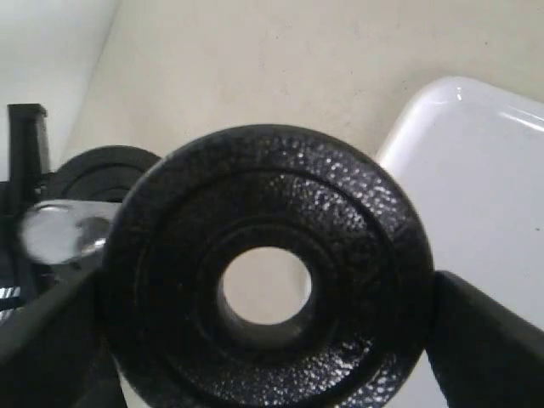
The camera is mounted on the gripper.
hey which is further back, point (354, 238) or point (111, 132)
point (111, 132)
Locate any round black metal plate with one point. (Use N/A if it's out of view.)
(340, 221)
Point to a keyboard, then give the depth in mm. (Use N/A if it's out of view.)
N/A
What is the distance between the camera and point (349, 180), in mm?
90 millimeters
